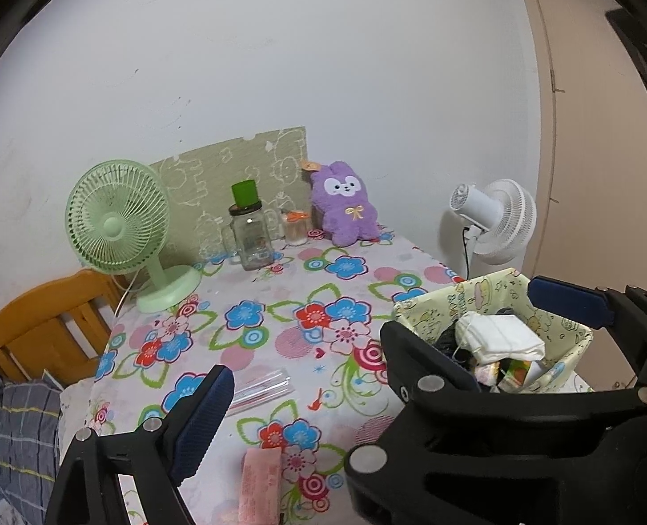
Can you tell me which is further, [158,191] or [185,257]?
[185,257]

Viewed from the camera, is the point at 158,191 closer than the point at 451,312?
No

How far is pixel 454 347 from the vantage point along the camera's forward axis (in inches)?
10.79

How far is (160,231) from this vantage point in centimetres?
43.2

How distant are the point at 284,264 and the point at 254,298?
4.96 inches

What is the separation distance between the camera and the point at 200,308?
48.3cm

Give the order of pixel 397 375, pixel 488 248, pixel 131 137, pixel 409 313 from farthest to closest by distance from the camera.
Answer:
1. pixel 488 248
2. pixel 131 137
3. pixel 409 313
4. pixel 397 375

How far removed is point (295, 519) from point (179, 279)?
0.530 m

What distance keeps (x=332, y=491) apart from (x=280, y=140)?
2.246 ft

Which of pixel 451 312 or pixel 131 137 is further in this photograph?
pixel 131 137

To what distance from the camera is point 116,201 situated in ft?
1.150

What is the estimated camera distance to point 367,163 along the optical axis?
72.4cm

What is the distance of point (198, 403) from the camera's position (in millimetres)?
79

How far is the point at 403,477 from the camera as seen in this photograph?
0.037 m

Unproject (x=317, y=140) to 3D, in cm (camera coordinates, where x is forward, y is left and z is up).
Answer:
(65.4, 1.7, 31.4)

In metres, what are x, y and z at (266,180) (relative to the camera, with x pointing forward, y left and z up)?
(0.657, 0.142, 0.207)

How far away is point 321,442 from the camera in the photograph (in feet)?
0.786

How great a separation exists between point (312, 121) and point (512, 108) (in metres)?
0.835

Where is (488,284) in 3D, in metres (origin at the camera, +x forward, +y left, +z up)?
(0.295, -0.203, -0.023)

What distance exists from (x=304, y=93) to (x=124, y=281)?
0.672 meters

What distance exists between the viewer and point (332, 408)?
275 mm

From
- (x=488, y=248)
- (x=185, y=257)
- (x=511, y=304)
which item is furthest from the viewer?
(x=488, y=248)

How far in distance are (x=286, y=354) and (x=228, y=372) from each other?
269mm
